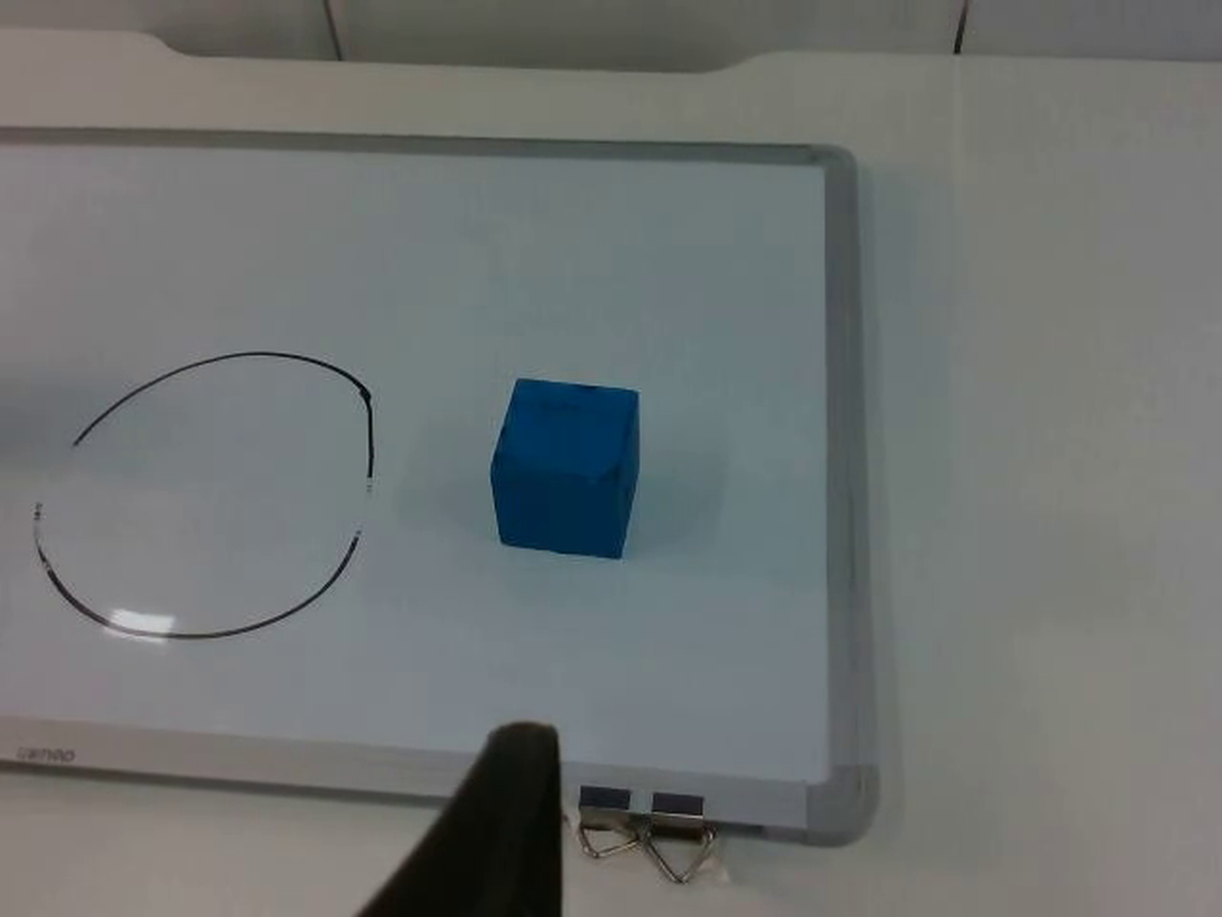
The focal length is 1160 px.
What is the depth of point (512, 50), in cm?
76.0
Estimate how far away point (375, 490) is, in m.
0.493
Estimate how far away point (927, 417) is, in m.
0.512
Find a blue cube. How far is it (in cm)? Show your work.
Pixel: (566, 470)
Edges: (555, 551), (574, 384)
Span in the image = √((574 − 555)² + (551 − 384)²) = 168 px
True span ≈ 6.7 cm
Distance from the camera = focal length × true span ÷ span in the image = 1160 × 6.7 ÷ 168 = 46.3 cm
